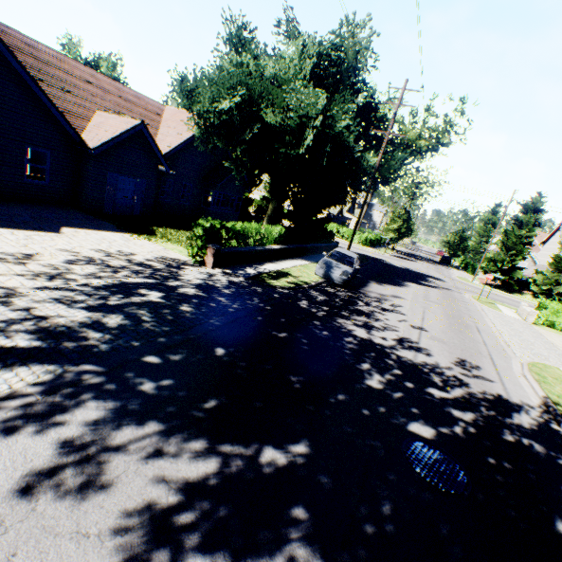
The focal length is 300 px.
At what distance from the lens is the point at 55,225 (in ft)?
41.3

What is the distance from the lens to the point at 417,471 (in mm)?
4996

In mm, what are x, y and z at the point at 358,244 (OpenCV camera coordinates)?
(11365, -5332, 44209)

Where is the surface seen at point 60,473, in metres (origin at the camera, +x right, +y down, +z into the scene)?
(-2.52, 2.20, 3.46)

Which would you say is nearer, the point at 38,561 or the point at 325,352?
the point at 38,561

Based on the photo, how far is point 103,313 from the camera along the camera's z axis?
22.7 ft

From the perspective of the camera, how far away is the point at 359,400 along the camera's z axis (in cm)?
652

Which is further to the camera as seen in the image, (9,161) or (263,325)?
(9,161)

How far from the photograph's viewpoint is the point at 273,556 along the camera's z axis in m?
3.23

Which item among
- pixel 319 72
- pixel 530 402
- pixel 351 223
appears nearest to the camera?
pixel 530 402

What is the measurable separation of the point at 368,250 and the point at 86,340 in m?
38.3

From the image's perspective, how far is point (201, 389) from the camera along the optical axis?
547 centimetres

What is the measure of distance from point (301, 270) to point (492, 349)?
31.3ft

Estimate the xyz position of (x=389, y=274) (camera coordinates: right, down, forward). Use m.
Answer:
(9.26, -0.53, 25.62)

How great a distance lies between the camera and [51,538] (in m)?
2.88

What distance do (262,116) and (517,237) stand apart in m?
35.3

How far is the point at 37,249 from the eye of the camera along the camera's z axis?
31.5 ft

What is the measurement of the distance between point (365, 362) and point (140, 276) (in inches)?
293

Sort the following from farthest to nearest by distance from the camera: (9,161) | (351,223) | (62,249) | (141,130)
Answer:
(351,223) → (141,130) → (9,161) → (62,249)

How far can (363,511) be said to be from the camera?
404 centimetres

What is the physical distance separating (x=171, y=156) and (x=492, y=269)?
39.0 meters

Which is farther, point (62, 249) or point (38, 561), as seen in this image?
point (62, 249)

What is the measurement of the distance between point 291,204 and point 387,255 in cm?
2001
